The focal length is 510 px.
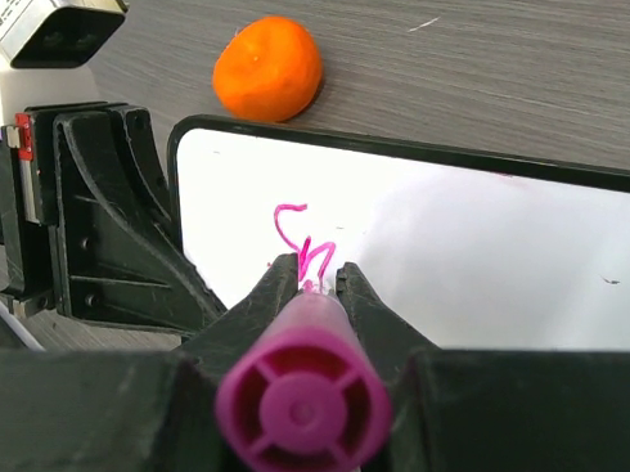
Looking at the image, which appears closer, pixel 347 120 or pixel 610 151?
pixel 610 151

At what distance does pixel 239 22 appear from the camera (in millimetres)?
466

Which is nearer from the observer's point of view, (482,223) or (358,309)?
(358,309)

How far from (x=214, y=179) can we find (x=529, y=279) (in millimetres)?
131

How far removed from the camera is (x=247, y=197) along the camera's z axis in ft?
0.692

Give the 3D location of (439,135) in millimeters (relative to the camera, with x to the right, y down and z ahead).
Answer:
(84, -68, 334)

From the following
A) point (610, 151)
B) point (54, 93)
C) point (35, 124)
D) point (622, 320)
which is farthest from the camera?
point (610, 151)

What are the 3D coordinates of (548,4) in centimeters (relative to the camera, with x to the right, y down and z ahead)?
(15.7, -15.6, 32.6)

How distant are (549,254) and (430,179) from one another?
0.044 metres

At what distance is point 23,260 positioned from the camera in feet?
0.764

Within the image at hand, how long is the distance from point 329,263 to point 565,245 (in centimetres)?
8.6

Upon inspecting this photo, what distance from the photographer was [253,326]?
0.095 m

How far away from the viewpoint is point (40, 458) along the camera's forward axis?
31 mm

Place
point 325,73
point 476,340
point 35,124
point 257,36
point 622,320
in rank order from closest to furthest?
point 622,320
point 476,340
point 35,124
point 257,36
point 325,73

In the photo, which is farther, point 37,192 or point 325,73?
point 325,73

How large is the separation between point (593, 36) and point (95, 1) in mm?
287

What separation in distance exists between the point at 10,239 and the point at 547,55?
1.062ft

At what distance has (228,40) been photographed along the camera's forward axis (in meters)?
0.466

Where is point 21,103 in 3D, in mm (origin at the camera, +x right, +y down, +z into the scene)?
(-131, -59, 224)

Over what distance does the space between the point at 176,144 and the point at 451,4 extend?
0.823 feet

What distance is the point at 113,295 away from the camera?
246 mm

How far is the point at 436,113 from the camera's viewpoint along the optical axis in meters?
0.340

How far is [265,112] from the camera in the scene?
368mm
